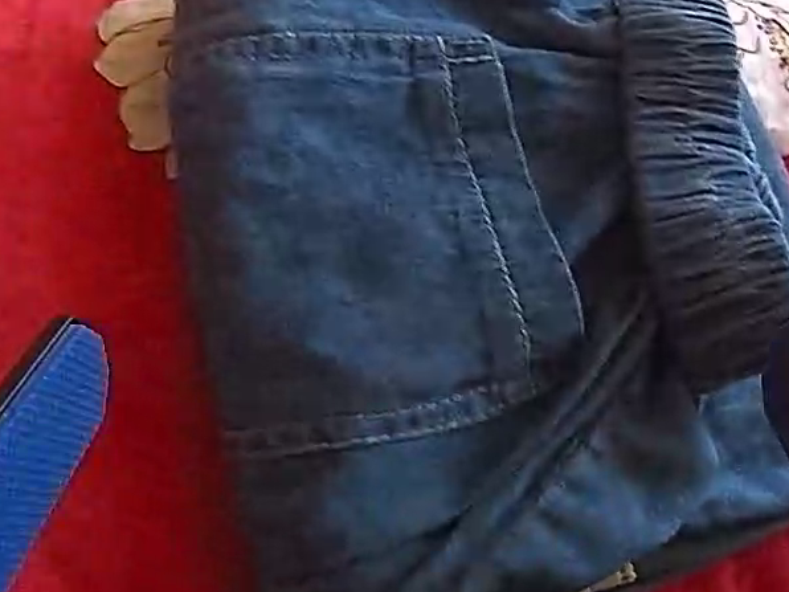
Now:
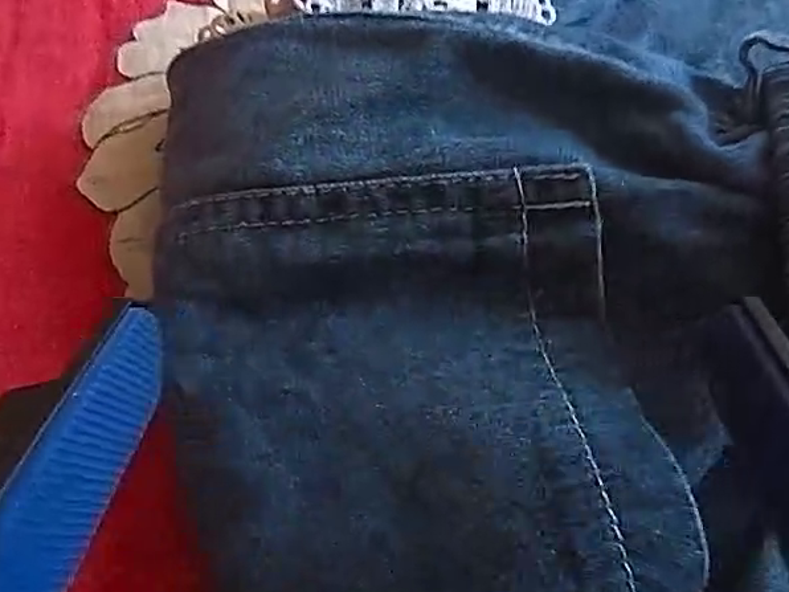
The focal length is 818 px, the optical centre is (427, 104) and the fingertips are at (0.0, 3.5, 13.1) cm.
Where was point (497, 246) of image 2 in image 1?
[427, 81]
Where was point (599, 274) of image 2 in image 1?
[505, 104]
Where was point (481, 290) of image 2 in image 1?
[416, 118]
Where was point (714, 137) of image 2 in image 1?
[578, 19]
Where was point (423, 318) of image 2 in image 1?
[372, 137]
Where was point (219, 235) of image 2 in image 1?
[220, 65]
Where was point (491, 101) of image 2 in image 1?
out of view
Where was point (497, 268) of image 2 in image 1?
[428, 101]
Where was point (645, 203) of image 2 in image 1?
[530, 60]
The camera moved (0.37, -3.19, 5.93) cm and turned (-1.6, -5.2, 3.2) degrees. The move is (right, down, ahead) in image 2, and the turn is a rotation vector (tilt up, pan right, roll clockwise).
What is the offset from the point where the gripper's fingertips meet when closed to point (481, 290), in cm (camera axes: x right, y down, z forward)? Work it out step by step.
Same point in image 1: (416, 118)
Lens distortion: small
Corrected for the turn = (416, 118) rotated by (1.6, 5.2, -3.2) degrees = (490, 94)
Disparity in y = 94 − 290 = -196 px
Pixels from centre = 94 − 104 = -10 px
Depth = (focal length × move down − pixels from centre × move ahead) ÷ disparity = (818 × (-3.19) − (-10) × 5.93) ÷ (-196) = (-2609.42 − (-59.3)) ÷ (-196) = -2550.12 ÷ (-196) = 13.0 cm
Right of the camera = (x − centre x) × depth ÷ focal length = (481 − 427) × 13.0 ÷ 818 = 0.9 cm
Down from the camera = (y − centre y) × depth ÷ focal length = (290 − 104) × 13.0 ÷ 818 = 3.0 cm
From the fingertips = (right, down, depth) − fingertips = (0.9, 3.0, 13.0) − (0.0, 3.5, 13.1) = (0.9, -0.5, -0.1) cm
Between the fingers? yes
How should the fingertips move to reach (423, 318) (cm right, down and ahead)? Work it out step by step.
Same point in image 1: (372, 137)
Lens distortion: small
Corrected for the turn = (372, 137) rotated by (1.6, 5.2, -3.2) degrees = (448, 115)
Disparity in y = 115 − 318 = -203 px
Pixels from centre = 115 − 104 = 11 px
Depth = (focal length × move down − pixels from centre × move ahead) ÷ disparity = (818 × (-3.19) − 11 × 5.93) ÷ (-203) = (-2609.42 − 65.23) ÷ (-203) = -2674.65 ÷ (-203) = 13.2 cm
Right of the camera = (x − centre x) × depth ÷ focal length = (423 − 427) × 13.2 ÷ 818 = -0.1 cm
Down from the camera = (y − centre y) × depth ÷ focal length = (318 − 104) × 13.2 ÷ 818 = 3.5 cm
From the fingertips = (right, down, depth) − fingertips = (-0.1, 3.5, 13.2) − (0.0, 3.5, 13.1) = (-0.1, 0.0, 0.1) cm
Between the fingers? yes
